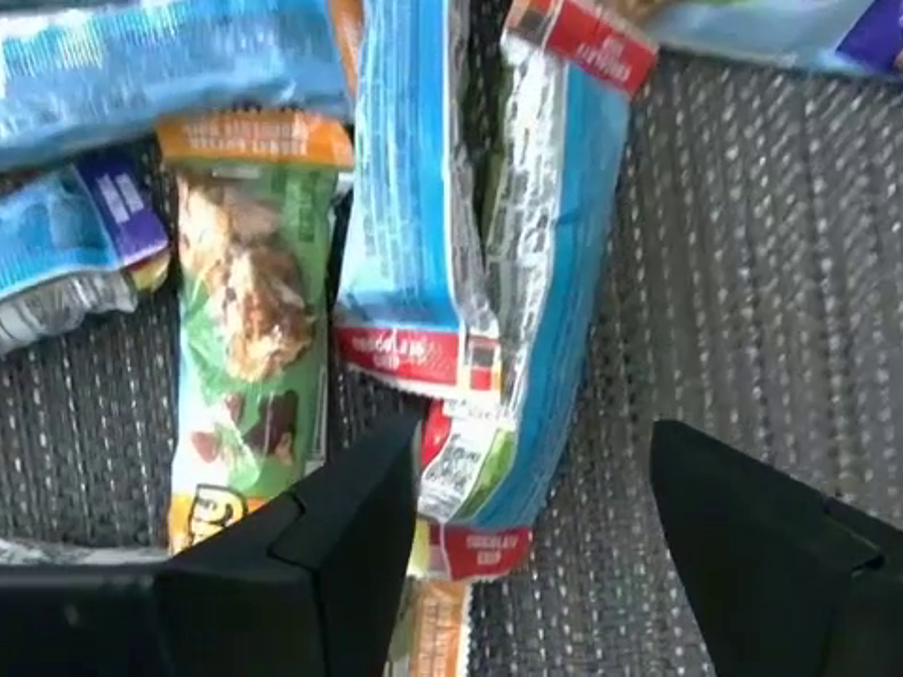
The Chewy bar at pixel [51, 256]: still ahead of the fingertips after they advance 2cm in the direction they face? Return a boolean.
True
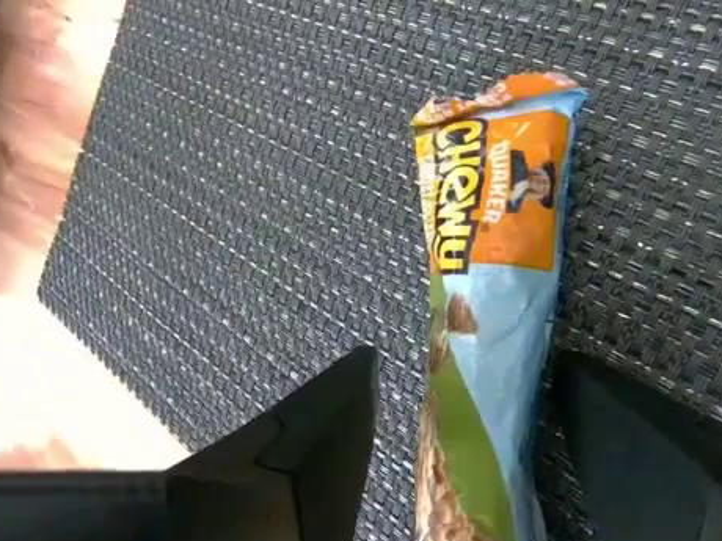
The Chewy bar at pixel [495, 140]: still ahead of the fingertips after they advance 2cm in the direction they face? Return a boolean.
False
